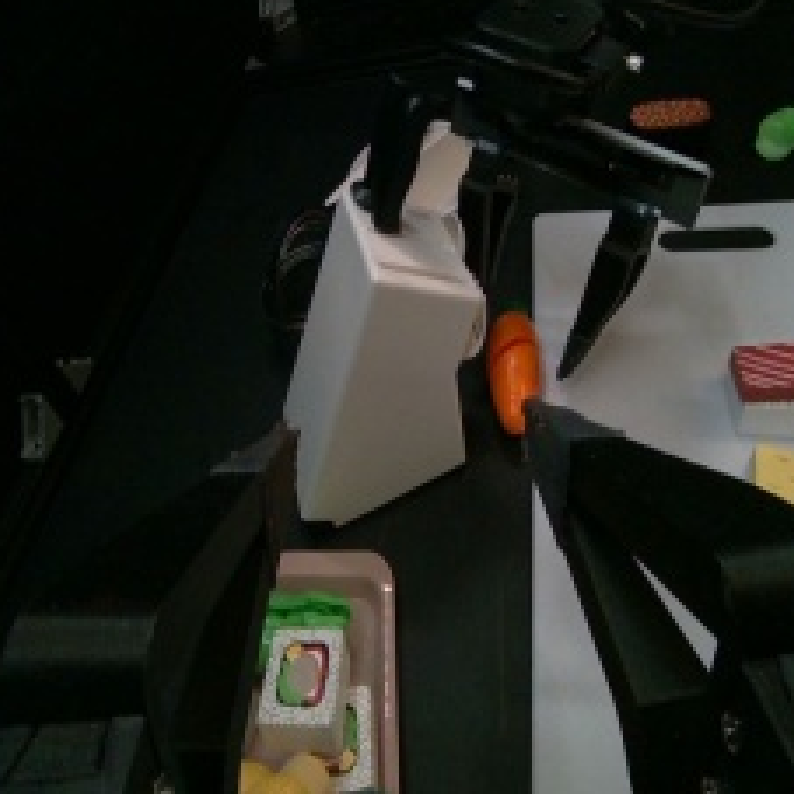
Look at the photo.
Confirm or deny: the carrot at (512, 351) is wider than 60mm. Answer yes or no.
No
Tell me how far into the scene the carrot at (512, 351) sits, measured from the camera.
363mm.
